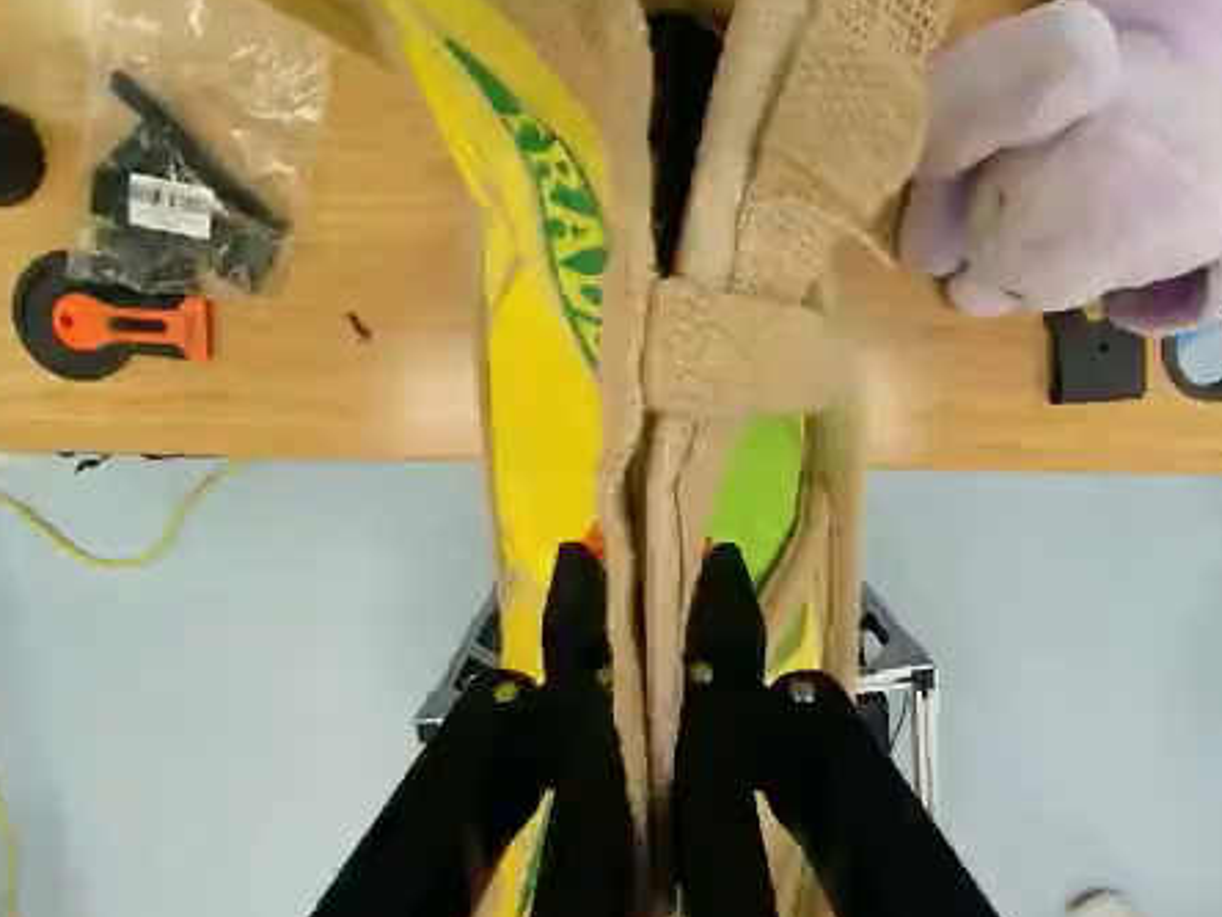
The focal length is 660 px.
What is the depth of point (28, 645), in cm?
125.9
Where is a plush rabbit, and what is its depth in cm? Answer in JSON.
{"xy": [1099, 150], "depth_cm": 29.7}
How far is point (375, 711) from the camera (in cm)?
130.6
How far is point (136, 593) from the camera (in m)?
1.249
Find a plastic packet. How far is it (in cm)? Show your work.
Pixel: (205, 108)
Edges: (89, 108), (317, 129)
Apparent size = sqrt((317 - 89)^2 + (129 - 108)^2) = 229 px
Real size ≈ 15.7 cm
Distance from the camera = focal length * real size / apparent size = 660 * 15.7 / 229 = 45.2 cm
